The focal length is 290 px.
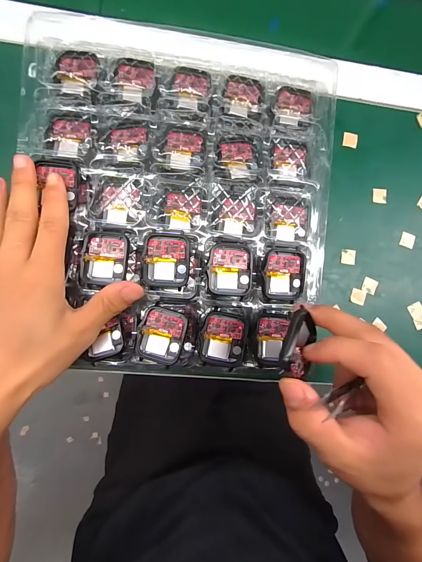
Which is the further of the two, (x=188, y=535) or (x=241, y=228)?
(x=188, y=535)

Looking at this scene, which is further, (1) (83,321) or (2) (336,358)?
(1) (83,321)

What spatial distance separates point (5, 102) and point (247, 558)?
0.525 m

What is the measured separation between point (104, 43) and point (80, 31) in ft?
0.065

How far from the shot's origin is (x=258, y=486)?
355 millimetres

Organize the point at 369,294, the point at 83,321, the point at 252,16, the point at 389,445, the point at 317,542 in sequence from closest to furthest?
the point at 389,445 → the point at 83,321 → the point at 369,294 → the point at 317,542 → the point at 252,16

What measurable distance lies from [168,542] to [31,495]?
807 millimetres

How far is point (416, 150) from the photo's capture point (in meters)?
0.315

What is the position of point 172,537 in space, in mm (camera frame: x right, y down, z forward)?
(-42, 279, 316)

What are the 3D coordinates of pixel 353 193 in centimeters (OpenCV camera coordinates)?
(14.9, -9.1, 29.9)

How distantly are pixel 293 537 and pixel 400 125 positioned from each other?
0.473 m

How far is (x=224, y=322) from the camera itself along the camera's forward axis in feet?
0.791

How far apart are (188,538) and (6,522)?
0.597 feet

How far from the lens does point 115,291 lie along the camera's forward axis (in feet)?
0.682

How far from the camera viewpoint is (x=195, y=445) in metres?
0.367

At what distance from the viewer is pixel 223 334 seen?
0.241 metres

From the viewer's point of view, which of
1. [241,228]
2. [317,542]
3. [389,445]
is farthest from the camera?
[317,542]

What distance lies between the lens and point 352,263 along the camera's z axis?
29.7cm

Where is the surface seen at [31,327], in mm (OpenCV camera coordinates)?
(-119, 31, 189)

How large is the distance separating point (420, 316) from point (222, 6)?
0.995m

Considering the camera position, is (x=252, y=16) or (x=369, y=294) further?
(x=252, y=16)

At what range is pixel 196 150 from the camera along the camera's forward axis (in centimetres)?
25.2

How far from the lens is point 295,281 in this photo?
0.250 m
